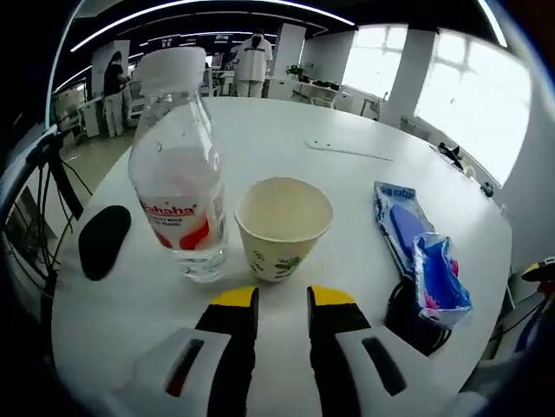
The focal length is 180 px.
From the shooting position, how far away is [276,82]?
2.462 metres

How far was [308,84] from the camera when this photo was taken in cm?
270.4

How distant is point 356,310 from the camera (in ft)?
0.241

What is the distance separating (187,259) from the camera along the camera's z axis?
0.114 m

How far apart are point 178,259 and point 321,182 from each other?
0.841ft

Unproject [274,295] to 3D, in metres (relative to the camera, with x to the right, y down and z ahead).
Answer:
(-0.009, 0.083, 0.158)

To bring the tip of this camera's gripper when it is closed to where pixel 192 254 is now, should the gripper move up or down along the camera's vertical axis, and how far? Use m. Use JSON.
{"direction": "up", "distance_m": 0.019}

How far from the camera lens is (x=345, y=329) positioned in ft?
0.202

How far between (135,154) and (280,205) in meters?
0.117

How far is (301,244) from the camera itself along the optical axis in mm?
113

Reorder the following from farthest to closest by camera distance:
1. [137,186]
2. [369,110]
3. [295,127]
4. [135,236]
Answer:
[369,110] → [295,127] → [135,236] → [137,186]

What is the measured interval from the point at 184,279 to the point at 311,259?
0.447 ft

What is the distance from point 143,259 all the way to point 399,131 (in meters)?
1.367

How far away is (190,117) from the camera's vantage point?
0.067 meters

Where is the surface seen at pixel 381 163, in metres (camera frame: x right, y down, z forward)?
(0.265, -0.119, 0.439)

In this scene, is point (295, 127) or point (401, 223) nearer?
point (401, 223)

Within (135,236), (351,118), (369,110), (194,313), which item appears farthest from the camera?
(369,110)

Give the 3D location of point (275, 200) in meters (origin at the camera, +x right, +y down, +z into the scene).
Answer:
(-0.007, -0.006, 0.153)

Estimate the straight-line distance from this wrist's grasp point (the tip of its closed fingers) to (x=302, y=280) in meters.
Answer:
0.059

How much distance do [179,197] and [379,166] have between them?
469mm

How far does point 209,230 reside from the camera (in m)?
0.102

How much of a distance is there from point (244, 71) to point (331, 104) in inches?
54.12

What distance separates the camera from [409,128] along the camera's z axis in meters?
1.874

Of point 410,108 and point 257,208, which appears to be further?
point 410,108

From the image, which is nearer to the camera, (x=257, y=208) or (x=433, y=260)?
(x=257, y=208)

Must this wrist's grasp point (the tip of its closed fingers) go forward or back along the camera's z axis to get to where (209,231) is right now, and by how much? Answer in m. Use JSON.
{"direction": "back", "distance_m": 0.022}

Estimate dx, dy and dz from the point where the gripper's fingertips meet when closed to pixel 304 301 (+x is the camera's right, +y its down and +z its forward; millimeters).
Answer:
(23, 39, 34)
